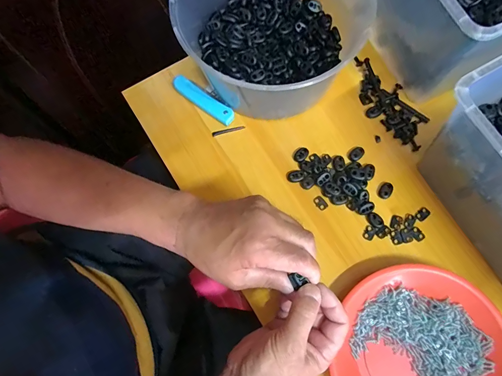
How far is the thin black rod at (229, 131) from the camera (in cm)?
42.3
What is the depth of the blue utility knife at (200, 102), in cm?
42.7
